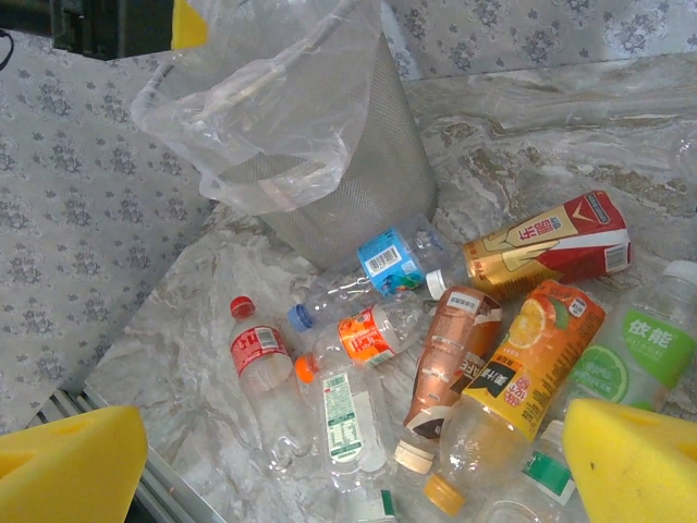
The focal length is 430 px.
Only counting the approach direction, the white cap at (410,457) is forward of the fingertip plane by 18.7 cm.
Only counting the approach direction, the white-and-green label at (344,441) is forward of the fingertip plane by 19.5 cm.
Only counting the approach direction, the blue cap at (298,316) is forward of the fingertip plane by 35.2 cm.
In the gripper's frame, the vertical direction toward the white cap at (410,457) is down.
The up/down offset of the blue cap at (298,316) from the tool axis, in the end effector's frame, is 19.6 cm down.
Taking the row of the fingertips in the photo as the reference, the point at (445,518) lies below it.
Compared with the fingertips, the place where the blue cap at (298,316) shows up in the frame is higher.
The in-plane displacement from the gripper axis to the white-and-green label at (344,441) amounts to 0.5 cm left and 22.3 cm down.
